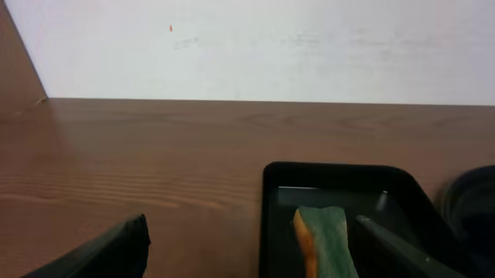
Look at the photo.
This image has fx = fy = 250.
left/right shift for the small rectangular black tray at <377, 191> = right: 17.3 centimetres
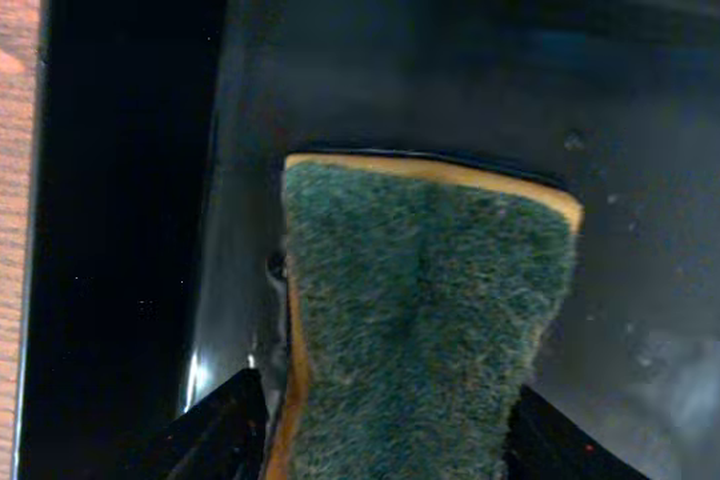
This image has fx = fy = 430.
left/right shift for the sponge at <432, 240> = right: 1.2 centimetres
